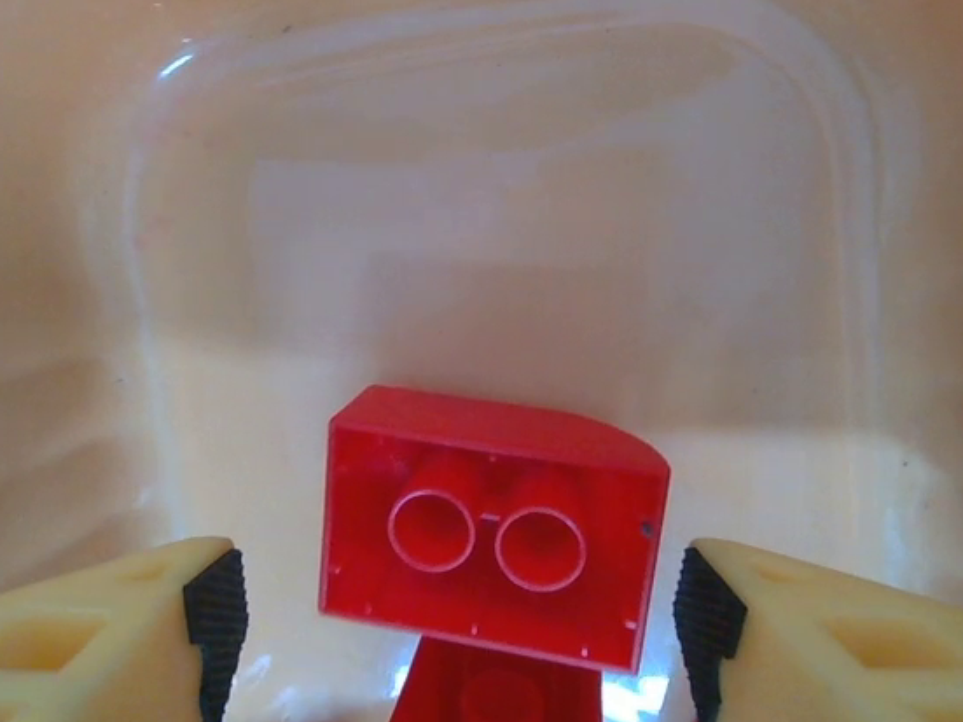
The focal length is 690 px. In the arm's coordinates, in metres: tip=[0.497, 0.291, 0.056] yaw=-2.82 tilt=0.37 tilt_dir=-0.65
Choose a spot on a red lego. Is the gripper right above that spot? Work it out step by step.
Red lego: at (495, 520)
Where the gripper would land: (466, 555)
Offset right in the image: about 0.004 m
Offset up in the image: about 0.005 m
Image right, in the arm's axes = (cos(yaw), sin(yaw)) = (cos(-2.82), sin(-2.82)) = (-0.949, -0.316)
Image up, in the arm's axes = (-sin(yaw), cos(yaw)) = (0.316, -0.949)
Move = offset right * image right + offset up * image up = 0.004 * (-0.949, -0.316) + 0.005 * (0.316, -0.949) = (-0.002, -0.006) m
Target = tip + move = (0.497, 0.291) + (-0.002, -0.006) = (0.495, 0.285) m
Length of the move = sqrt((-0.002)^2 + (-0.006)^2) = 0.006 m
Lined up (within 0.02 m)? 0.006 < 0.02, so yes
